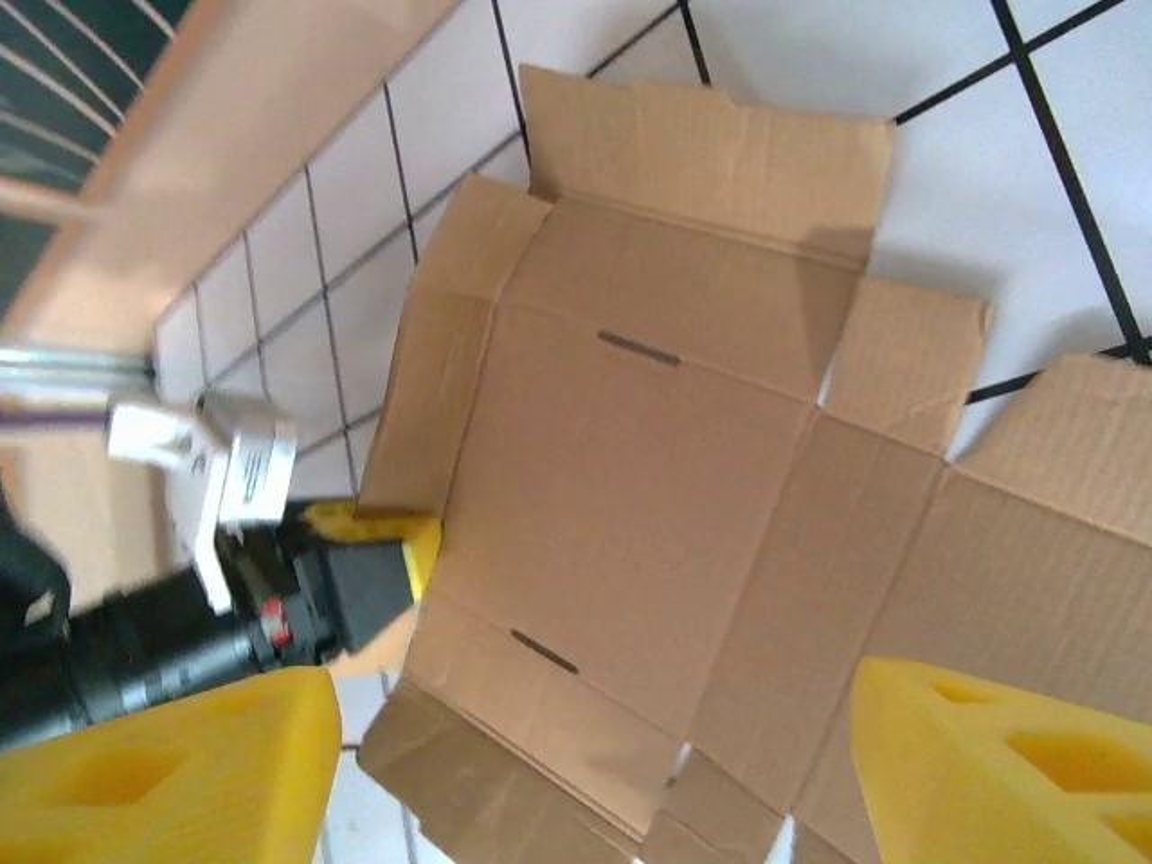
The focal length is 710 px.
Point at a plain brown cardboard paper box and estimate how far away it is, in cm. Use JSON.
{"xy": [681, 544], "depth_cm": 29.7}
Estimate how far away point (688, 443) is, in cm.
29.4
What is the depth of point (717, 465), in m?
0.287
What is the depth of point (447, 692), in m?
0.363
